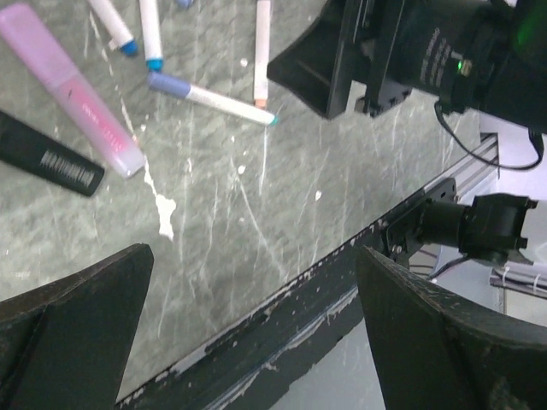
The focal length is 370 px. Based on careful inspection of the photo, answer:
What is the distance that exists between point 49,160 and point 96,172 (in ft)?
0.10

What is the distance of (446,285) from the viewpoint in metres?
0.65

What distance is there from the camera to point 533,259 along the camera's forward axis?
0.41m

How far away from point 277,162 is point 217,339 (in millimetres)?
178

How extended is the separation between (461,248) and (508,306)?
0.53 m

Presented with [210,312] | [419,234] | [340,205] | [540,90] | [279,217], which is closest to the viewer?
[540,90]

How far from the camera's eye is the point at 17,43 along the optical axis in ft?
0.69

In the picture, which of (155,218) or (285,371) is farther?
(285,371)

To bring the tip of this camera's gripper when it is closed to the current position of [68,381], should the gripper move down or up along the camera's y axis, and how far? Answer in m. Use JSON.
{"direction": "down", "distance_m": 0.024}

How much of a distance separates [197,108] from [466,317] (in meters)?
0.27

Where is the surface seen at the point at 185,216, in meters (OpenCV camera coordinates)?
(-0.074, 0.010, 0.308)

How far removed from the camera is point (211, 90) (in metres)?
0.30

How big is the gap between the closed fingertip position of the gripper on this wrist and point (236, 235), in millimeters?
197

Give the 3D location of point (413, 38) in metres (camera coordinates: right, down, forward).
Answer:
(0.081, -0.097, 0.214)

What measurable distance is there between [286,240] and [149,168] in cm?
16.3

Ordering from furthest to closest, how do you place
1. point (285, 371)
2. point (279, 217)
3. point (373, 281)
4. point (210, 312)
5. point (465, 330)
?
point (285, 371) > point (279, 217) > point (210, 312) > point (373, 281) > point (465, 330)

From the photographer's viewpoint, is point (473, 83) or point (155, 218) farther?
point (155, 218)

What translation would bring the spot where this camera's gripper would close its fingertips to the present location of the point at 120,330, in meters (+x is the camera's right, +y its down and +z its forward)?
(-0.041, 0.022, -0.031)

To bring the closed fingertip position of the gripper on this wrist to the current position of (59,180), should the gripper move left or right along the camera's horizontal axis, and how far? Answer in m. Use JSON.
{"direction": "left", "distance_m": 0.129}

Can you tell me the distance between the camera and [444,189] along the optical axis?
579 millimetres

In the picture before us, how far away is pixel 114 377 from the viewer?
113 mm

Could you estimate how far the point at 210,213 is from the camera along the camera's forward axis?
0.32 meters

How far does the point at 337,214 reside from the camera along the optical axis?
0.43 meters

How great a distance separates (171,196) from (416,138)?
1.243 ft

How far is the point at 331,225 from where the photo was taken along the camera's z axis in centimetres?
42.9

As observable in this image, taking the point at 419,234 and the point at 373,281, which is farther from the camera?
the point at 419,234

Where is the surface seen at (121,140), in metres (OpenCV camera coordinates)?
(-0.105, -0.045, 0.254)
